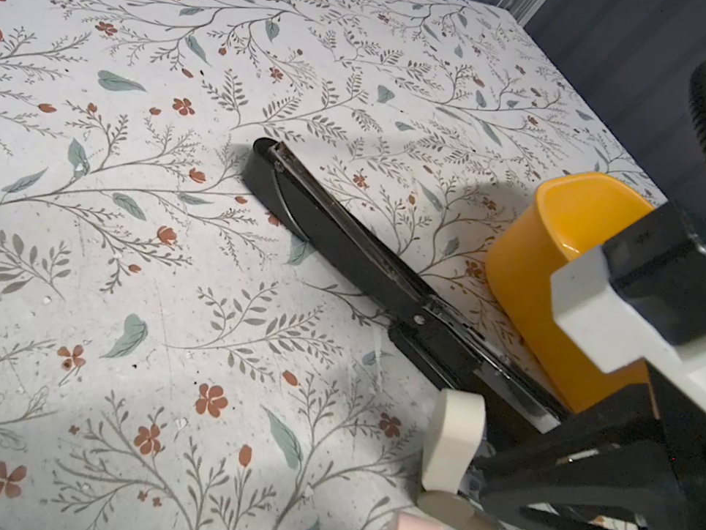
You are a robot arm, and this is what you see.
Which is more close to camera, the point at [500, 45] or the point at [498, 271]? the point at [498, 271]
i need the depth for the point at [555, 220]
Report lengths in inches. 17.7 inches
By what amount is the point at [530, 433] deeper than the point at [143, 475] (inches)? 4.8 inches
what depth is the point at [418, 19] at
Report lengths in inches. 25.0 inches
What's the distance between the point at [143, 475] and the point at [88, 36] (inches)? 11.1 inches
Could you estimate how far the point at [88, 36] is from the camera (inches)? 12.5 inches
